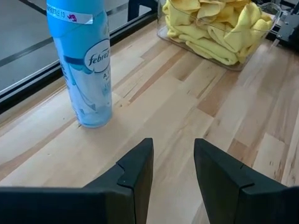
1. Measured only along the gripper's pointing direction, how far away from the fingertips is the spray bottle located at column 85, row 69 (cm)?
It's 13.1 centimetres.
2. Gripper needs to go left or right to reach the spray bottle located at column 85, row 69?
Should be left.
